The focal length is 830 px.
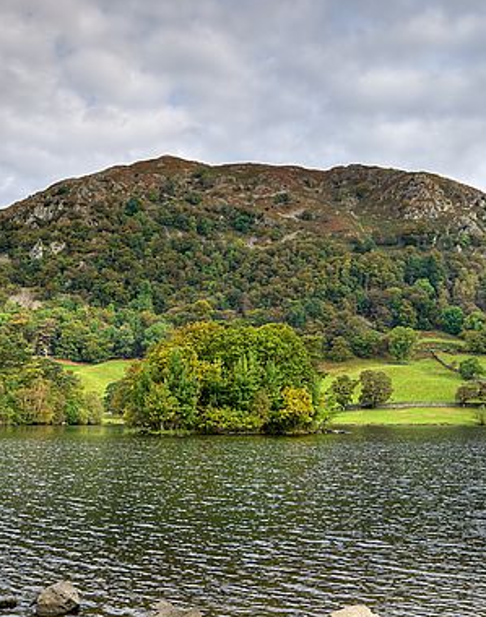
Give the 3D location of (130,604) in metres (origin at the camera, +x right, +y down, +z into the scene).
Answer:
(-4.23, 11.17, 32.01)

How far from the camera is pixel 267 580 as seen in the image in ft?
118

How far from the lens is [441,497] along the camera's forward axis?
62563 mm

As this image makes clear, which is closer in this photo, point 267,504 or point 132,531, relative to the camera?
point 132,531

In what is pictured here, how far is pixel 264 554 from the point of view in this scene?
41.2 metres

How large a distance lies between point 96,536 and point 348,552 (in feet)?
44.5

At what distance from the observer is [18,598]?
1281 inches

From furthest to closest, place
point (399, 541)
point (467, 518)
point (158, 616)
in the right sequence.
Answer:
point (467, 518) > point (399, 541) > point (158, 616)

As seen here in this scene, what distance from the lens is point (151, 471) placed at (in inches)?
3018

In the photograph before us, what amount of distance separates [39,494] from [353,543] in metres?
26.8

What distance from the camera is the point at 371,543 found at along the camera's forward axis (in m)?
44.7

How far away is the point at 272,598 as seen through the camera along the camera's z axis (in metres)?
32.9

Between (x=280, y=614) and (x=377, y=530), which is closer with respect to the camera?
(x=280, y=614)

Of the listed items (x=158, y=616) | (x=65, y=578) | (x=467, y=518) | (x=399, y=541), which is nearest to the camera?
(x=158, y=616)

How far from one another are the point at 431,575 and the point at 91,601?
49.2 feet

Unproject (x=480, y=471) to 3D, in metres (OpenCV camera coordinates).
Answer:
(22.75, 15.62, 80.55)

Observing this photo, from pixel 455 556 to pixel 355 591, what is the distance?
9.64 meters

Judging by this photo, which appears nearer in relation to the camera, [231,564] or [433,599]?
[433,599]

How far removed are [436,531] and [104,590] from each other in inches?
859

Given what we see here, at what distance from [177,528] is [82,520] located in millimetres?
6600

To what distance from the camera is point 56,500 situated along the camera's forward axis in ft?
191

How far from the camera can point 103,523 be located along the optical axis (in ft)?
162

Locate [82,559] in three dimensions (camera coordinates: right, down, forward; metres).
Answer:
(-7.56, 11.78, 39.80)
